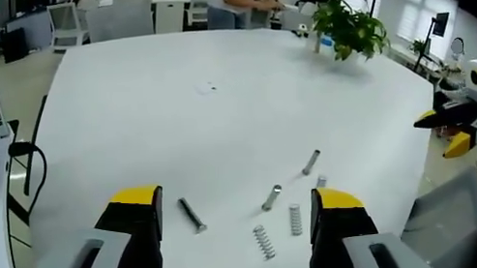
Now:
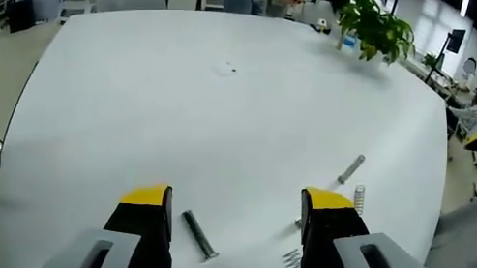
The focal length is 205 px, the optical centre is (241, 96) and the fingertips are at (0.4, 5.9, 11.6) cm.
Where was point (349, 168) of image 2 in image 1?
[310, 161]
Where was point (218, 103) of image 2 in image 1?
[202, 117]
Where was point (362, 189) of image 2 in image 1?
[324, 178]
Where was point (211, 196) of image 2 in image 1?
[199, 188]
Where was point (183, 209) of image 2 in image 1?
[177, 198]
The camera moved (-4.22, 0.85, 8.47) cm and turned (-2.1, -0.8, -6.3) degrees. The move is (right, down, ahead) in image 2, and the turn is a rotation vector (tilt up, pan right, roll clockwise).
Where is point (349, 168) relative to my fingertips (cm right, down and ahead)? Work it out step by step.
Match in image 1: (310, 161)
Lens distortion: too large to triangulate
Depth ≈ 26.2 cm
Right of the camera ≈ 16.2 cm
Down from the camera ≈ 10.9 cm
From the fingertips = (right, down, depth) - fingertips = (16.2, 10.9, 26.2) - (0.4, 5.9, 11.6) = (15.8, 5.0, 14.6) cm
Between the fingers? no
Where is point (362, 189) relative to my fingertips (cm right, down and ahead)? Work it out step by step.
Match in image 1: (324, 178)
Lens distortion: too large to triangulate
Depth ≈ 25.7 cm
Right of the camera ≈ 19.0 cm
Down from the camera ≈ 14.6 cm
From the fingertips = (right, down, depth) - fingertips = (19.0, 14.6, 25.7) - (0.4, 5.9, 11.6) = (18.6, 8.7, 14.1) cm
Between the fingers? no
